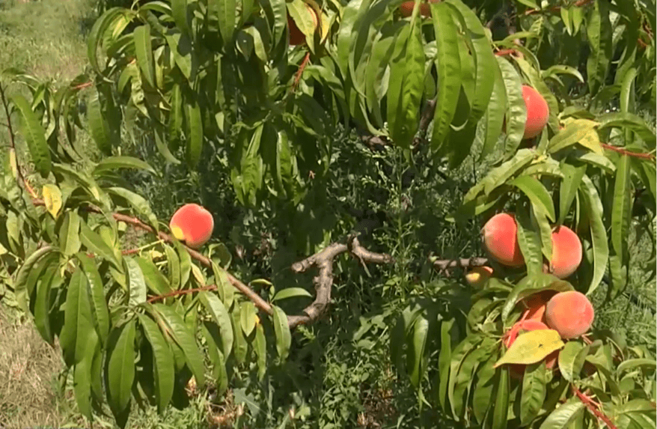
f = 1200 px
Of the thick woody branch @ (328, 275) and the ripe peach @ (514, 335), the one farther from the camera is the thick woody branch.
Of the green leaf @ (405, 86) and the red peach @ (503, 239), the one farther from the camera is the red peach.
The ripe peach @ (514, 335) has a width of 7 cm.
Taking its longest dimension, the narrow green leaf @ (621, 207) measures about 13 cm.
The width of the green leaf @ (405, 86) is 4 cm.
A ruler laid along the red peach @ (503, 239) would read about 7 cm.
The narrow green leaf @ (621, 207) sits 154 cm from the camera.
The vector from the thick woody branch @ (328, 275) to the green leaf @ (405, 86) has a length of 72 cm.
